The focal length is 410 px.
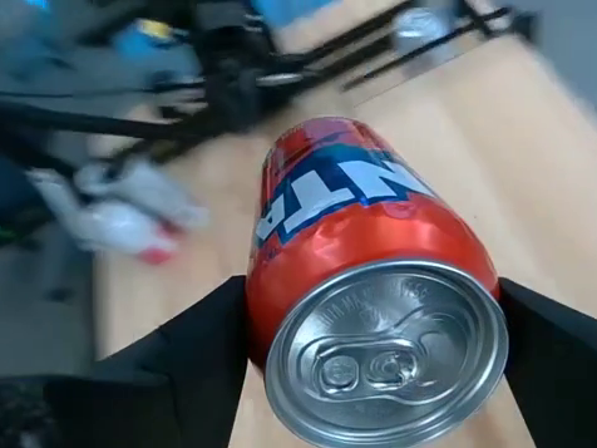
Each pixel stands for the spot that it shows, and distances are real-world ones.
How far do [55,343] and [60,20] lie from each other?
54.36 inches

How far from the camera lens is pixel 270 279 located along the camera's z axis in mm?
84

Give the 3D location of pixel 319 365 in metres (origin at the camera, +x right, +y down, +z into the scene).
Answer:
(0.004, 0.028, 0.082)

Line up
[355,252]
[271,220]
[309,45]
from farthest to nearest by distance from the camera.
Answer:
[309,45]
[271,220]
[355,252]

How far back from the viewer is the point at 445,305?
79mm

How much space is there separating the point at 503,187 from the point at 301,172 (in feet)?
1.03

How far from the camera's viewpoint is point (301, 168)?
110 millimetres

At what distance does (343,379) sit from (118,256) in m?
0.70

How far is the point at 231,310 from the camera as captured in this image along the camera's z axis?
0.09 meters

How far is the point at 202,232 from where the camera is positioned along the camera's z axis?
0.67 m

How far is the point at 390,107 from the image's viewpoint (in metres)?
0.45

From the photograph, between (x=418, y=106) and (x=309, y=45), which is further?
(x=309, y=45)

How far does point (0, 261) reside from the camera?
221.4 centimetres

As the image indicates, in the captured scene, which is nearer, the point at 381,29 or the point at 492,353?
the point at 492,353

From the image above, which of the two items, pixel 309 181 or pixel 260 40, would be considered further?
pixel 260 40

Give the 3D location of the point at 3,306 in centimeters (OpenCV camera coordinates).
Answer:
(-138.5, 39.1, 206.6)

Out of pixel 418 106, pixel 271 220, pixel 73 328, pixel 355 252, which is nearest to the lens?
pixel 355 252

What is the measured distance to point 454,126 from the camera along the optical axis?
404 mm

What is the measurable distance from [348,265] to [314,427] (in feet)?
0.12

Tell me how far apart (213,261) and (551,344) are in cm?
58.8

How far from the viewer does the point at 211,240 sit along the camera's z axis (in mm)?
653

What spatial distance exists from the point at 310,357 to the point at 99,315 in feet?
2.23

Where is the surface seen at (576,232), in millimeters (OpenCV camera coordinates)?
(234, 7, 318)
